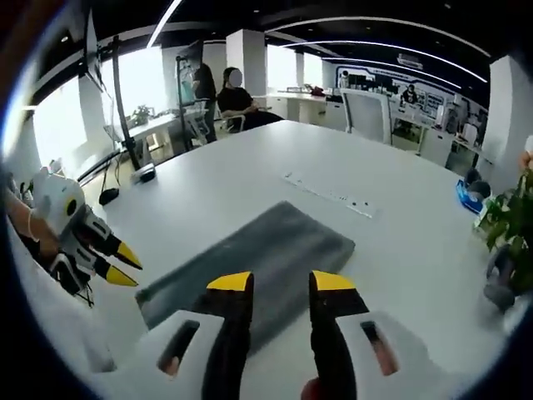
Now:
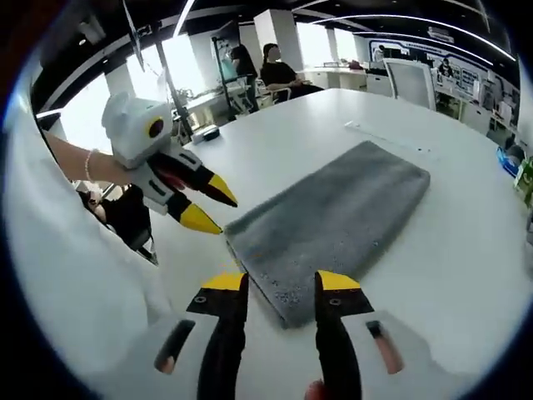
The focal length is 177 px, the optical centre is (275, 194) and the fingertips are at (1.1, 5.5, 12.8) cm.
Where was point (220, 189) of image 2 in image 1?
[125, 255]
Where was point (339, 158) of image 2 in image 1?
[247, 227]
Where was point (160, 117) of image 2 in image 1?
[73, 197]
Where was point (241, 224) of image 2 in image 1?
[147, 294]
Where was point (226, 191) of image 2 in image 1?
[130, 256]
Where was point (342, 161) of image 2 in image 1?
[247, 231]
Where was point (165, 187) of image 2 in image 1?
[89, 254]
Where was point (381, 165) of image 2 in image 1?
[294, 234]
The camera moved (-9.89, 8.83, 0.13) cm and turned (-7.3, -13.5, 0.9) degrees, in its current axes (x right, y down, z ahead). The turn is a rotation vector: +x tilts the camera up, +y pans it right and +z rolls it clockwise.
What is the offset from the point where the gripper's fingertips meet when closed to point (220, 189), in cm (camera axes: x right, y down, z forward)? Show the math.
In image 1: (125, 255)
Lens distortion: too large to triangulate
Estimated depth ≈ 21.2 cm
Right of the camera ≈ -6.9 cm
Down from the camera ≈ -0.7 cm
Offset = (right, down, depth) - fingertips = (-6.9, -0.7, 21.2) - (1.1, 5.5, 12.8) = (-8.0, -6.2, 8.4) cm
Between the fingers? no
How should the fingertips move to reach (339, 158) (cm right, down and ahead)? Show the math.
In image 1: (247, 227)
Lens distortion: too large to triangulate
Estimated depth ≈ 31.7 cm
Right of the camera ≈ 12.2 cm
Down from the camera ≈ -6.9 cm
Offset = (right, down, depth) - fingertips = (12.2, -6.9, 31.7) - (1.1, 5.5, 12.8) = (11.1, -12.4, 18.9) cm
Between the fingers? no
